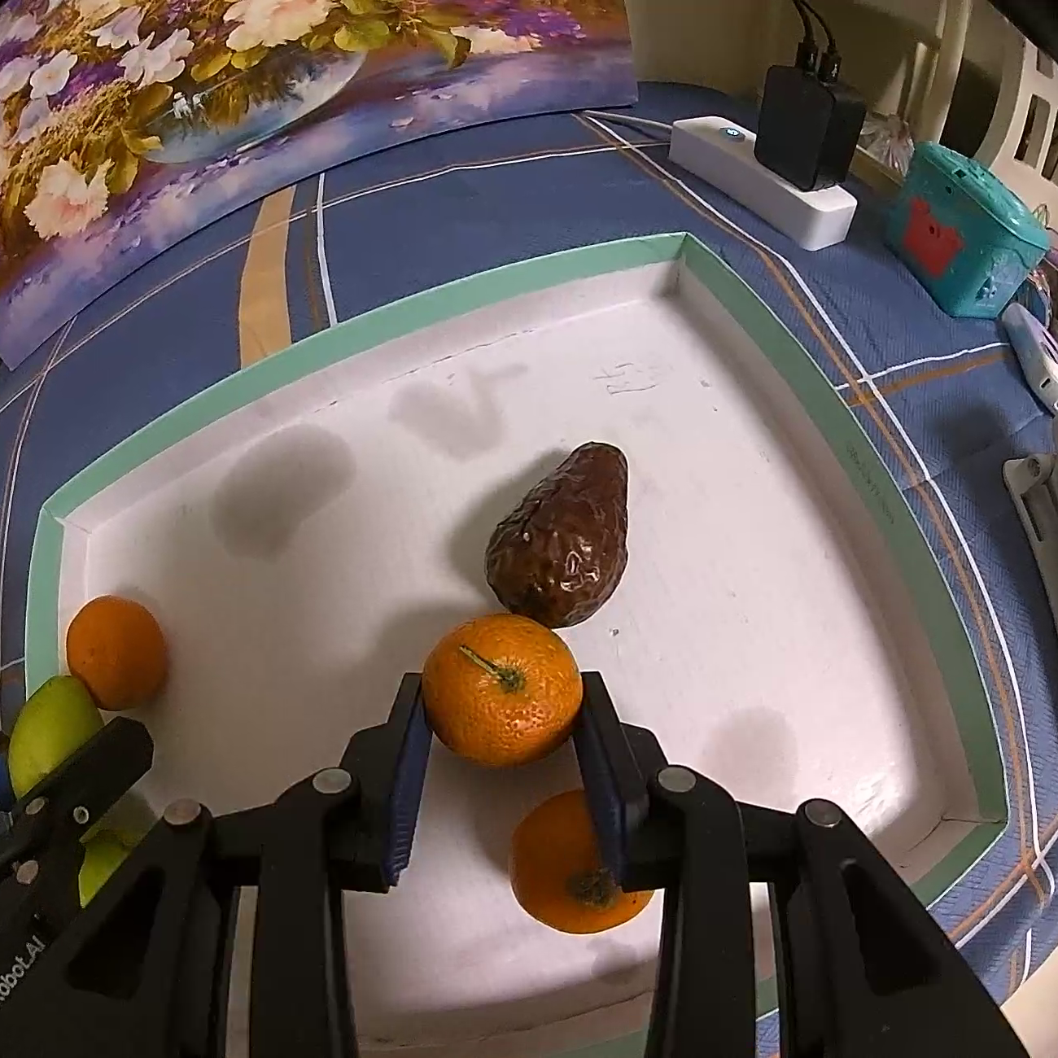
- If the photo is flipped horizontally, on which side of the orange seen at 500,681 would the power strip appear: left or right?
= left
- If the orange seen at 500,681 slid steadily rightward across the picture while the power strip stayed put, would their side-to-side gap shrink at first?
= yes
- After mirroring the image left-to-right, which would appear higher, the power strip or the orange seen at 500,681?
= the power strip
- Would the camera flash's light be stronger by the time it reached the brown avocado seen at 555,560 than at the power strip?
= yes
